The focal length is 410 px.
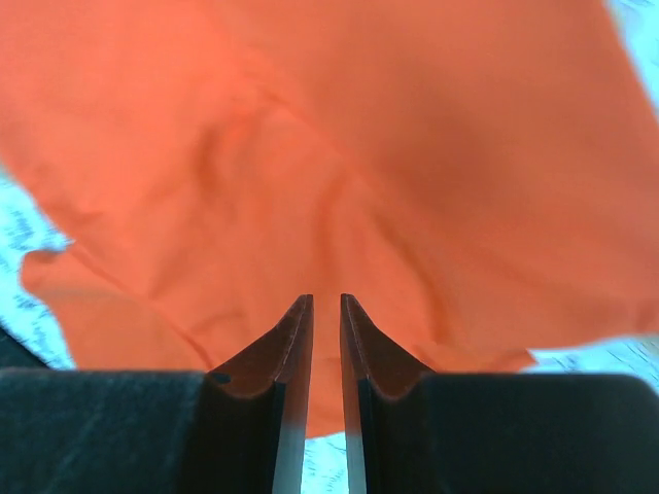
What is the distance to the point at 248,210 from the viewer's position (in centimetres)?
23.0

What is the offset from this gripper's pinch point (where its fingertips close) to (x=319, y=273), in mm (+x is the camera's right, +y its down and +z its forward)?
(-4, -7, 80)

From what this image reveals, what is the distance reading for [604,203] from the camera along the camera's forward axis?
0.638 feet

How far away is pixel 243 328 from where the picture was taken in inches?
10.06

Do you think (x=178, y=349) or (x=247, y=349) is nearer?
(x=247, y=349)

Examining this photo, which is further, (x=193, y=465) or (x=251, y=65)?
(x=251, y=65)

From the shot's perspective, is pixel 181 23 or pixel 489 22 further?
pixel 181 23

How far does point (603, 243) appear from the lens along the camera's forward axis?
0.200 meters

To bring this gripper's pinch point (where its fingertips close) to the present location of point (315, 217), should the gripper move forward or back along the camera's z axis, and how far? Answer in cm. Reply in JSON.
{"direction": "forward", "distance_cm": 7.1}

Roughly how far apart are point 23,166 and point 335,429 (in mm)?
262

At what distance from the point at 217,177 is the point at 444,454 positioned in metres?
0.218

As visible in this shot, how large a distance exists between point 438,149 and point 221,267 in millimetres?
140

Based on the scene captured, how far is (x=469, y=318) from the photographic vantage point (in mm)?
229

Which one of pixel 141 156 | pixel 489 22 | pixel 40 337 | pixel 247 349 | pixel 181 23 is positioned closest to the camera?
pixel 247 349

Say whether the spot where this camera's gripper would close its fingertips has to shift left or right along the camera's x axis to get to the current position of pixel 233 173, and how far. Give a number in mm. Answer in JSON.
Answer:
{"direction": "left", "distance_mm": 53}

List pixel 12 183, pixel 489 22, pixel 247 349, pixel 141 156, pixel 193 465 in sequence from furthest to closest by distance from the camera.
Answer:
1. pixel 12 183
2. pixel 141 156
3. pixel 489 22
4. pixel 247 349
5. pixel 193 465

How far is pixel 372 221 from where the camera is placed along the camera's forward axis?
21.4cm

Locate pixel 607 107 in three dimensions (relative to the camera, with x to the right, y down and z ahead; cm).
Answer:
(12.5, -6.5, 18.1)

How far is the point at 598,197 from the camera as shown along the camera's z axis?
194mm

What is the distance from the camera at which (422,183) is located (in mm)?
204

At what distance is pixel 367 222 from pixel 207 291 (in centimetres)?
11.1

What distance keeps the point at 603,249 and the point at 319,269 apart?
14.6cm

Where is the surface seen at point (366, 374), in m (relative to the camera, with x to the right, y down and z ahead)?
(0.007, 0.023, 0.077)

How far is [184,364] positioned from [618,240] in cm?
26.7

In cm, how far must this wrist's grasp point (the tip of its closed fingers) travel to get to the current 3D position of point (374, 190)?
8.3

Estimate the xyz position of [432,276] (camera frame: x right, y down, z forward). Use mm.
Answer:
(57, 14, 222)

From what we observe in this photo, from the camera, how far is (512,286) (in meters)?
0.216
